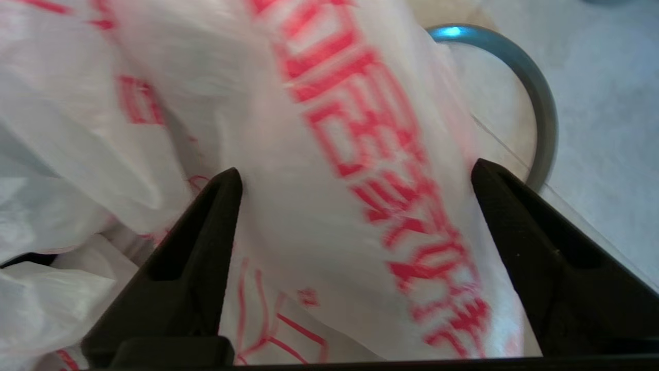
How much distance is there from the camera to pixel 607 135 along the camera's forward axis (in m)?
0.459

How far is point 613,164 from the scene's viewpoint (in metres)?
0.460

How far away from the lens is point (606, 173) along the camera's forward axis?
0.459 m

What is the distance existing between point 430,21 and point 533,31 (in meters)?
0.147

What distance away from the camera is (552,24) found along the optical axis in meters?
0.444

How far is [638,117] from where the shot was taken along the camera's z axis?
0.467 meters

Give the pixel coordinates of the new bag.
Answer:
(356, 169)

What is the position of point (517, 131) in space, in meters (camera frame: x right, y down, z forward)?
(0.247, -0.077, 0.438)

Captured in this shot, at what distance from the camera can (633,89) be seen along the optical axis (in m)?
0.466

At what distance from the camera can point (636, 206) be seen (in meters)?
0.465

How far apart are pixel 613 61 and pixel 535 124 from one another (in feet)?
0.509

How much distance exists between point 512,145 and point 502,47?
0.126 metres

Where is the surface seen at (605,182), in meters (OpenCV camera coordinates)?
(0.381, -0.011, 0.459)

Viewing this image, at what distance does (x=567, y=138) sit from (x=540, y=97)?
0.071 meters

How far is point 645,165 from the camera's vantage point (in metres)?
0.466
